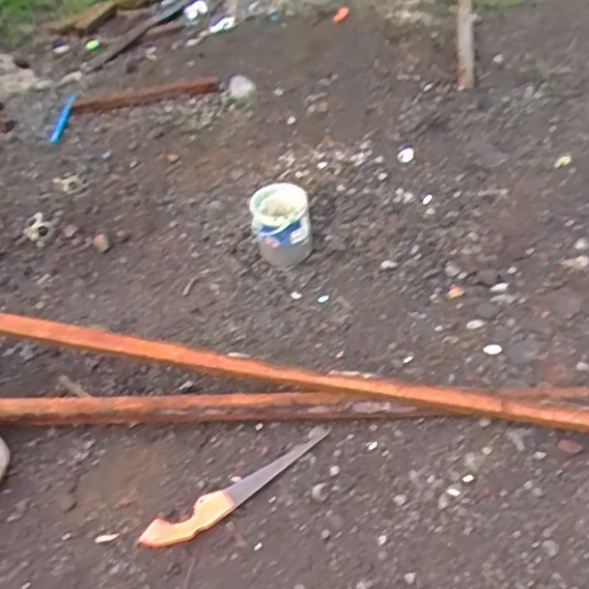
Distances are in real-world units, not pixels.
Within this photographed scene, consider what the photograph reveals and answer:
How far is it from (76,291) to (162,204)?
0.428 meters

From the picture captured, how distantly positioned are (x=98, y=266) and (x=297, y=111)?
3.037 ft

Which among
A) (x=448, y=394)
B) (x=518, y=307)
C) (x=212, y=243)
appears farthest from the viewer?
(x=212, y=243)

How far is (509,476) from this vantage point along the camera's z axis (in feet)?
4.527

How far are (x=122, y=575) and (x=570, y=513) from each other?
0.990 m

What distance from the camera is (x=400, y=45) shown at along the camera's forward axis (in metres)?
2.461

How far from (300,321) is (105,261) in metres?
0.731

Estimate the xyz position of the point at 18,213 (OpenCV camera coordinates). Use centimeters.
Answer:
(-103.3, -30.2, 229.1)

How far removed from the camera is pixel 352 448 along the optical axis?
1483 mm

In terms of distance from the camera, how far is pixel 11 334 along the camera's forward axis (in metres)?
1.769

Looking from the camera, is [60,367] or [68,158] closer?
[60,367]

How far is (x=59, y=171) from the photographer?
2.328m

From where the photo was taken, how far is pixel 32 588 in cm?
136.5

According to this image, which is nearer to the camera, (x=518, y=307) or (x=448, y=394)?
(x=448, y=394)

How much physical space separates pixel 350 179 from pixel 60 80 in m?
1.347

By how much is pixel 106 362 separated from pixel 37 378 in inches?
9.20

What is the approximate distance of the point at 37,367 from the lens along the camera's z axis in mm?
1802

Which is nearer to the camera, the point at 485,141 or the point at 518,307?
the point at 518,307

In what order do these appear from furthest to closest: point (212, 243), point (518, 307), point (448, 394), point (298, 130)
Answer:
point (298, 130)
point (212, 243)
point (518, 307)
point (448, 394)

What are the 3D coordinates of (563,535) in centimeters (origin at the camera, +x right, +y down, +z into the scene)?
(56.8, 50.8, 129.0)

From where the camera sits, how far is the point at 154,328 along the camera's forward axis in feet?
5.850

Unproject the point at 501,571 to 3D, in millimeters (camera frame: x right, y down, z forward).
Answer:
(426, 569, 1258)

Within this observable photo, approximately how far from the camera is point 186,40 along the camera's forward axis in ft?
8.278
